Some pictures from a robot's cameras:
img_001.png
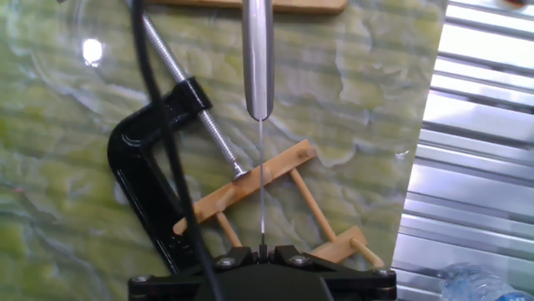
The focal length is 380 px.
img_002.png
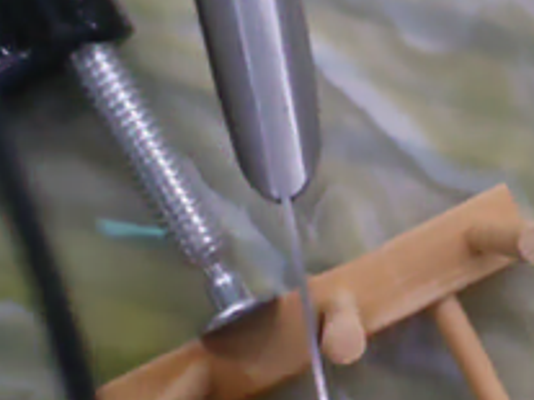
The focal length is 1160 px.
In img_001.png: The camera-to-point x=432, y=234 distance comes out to 425 mm.
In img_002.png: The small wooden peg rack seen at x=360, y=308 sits 327 mm from the camera.
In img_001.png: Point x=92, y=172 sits 440 mm from the camera.
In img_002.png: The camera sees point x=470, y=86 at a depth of 342 mm.
